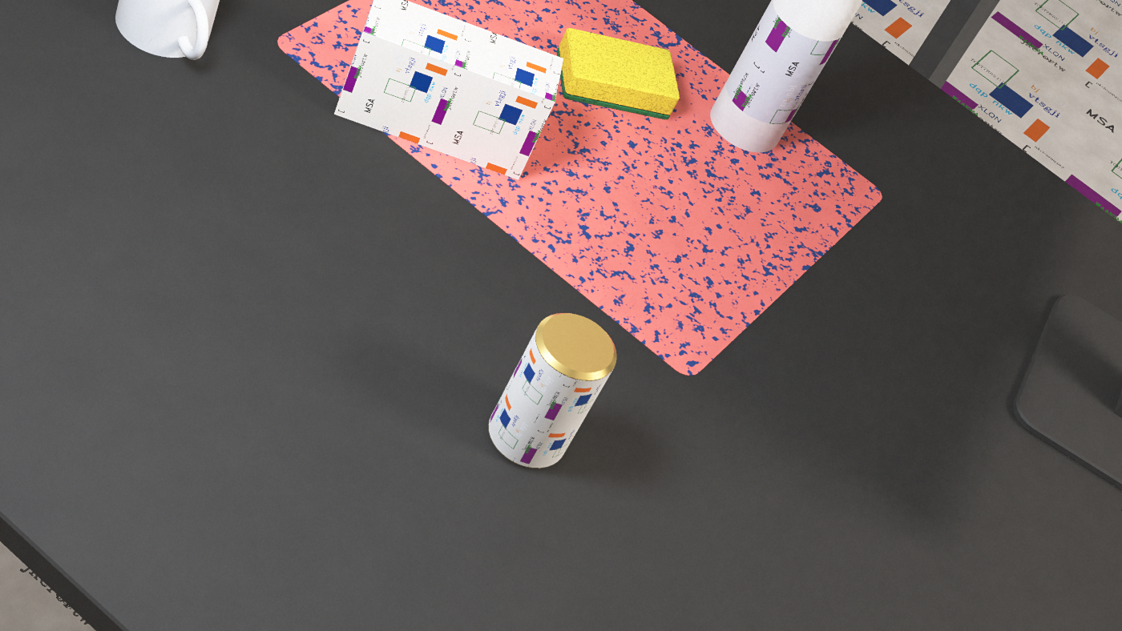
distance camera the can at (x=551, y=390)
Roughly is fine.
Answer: ~1.4 metres
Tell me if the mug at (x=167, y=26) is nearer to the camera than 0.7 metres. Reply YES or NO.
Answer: NO
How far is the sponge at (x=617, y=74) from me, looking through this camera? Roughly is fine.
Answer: ~1.8 metres
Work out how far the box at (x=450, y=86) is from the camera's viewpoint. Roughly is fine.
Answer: ~1.6 metres
